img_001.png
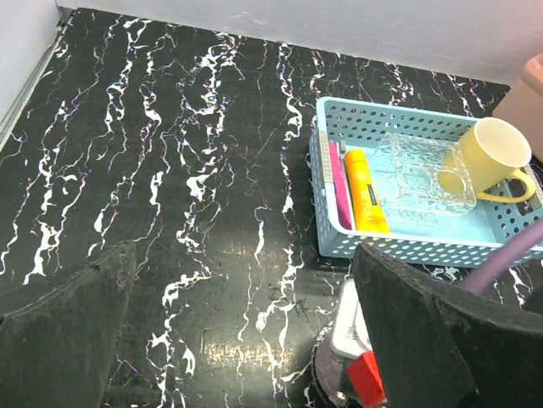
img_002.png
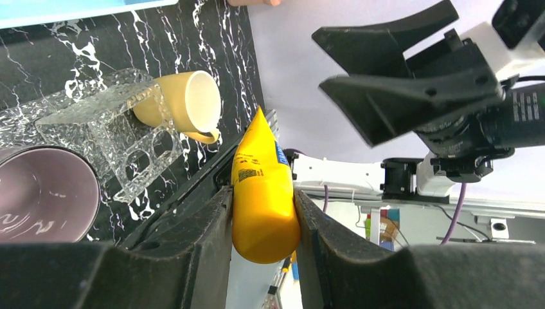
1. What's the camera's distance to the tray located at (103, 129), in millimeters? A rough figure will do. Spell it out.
two hundred fifty-nine millimetres
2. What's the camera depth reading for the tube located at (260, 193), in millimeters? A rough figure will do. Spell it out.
one hundred twenty-six millimetres
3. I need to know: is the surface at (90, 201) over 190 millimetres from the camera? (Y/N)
Y
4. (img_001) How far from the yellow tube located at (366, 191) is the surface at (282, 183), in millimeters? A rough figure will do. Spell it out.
one hundred fourteen millimetres
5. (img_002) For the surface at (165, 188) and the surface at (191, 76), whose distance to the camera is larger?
the surface at (165, 188)
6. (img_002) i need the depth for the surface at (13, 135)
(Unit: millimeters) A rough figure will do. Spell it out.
two hundred sixty-five millimetres
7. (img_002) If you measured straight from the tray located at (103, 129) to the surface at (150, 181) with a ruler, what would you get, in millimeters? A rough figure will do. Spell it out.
eighty-six millimetres
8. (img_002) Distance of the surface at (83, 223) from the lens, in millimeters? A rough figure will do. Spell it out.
two hundred forty-five millimetres
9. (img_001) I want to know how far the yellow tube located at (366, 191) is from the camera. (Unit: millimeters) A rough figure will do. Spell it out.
five hundred three millimetres
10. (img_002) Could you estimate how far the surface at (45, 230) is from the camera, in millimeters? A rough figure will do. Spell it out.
two hundred forty-four millimetres
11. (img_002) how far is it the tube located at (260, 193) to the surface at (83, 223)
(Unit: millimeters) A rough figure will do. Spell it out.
two hundred five millimetres
